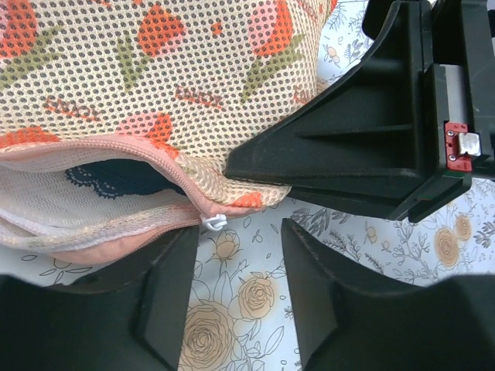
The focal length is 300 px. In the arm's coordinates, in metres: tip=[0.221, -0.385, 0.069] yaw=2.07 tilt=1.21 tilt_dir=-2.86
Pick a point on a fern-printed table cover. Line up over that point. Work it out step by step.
Fern-printed table cover: at (240, 291)
Spot straight below the gripper: (238, 224)
Error right in the picture ≈ 0.026 m
Error up in the picture ≈ -0.034 m
Picture right, in the arm's axes = (cos(yaw), sin(yaw)) = (cos(2.07), sin(2.07)) = (-0.479, 0.878)
Picture up, in the arm's axes = (-sin(yaw), cos(yaw)) = (-0.878, -0.479)
Move = error right × picture right + error up × picture up = 0.026 × (-0.479, 0.878) + (-0.034) × (-0.878, -0.479) = (0.017, 0.039) m
Goal = tip + move = (0.221, -0.385) + (0.017, 0.039) = (0.238, -0.346) m
Length of the move = √(0.017² + 0.039²) = 0.043 m
Already lined up (within 0.02 m)? 0.043 ≥ 0.02, so no
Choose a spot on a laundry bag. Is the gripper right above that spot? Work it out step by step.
Laundry bag: at (164, 84)
Spot straight below the gripper: (238, 224)
Error right in the picture ≈ -0.044 m
Error up in the picture ≈ 0.057 m
Picture right, in the arm's axes = (cos(yaw), sin(yaw)) = (cos(2.07), sin(2.07)) = (-0.479, 0.878)
Picture up, in the arm's axes = (-sin(yaw), cos(yaw)) = (-0.878, -0.479)
Move = error right × picture right + error up × picture up = -0.044 × (-0.479, 0.878) + 0.057 × (-0.878, -0.479) = (-0.029, -0.066) m
Goal = tip + move = (0.221, -0.385) + (-0.029, -0.066) = (0.192, -0.451) m
Length of the move = √((-0.029)² + (-0.066)²) = 0.072 m
Lined up (within 0.02 m)? 0.072 ≥ 0.02, so no
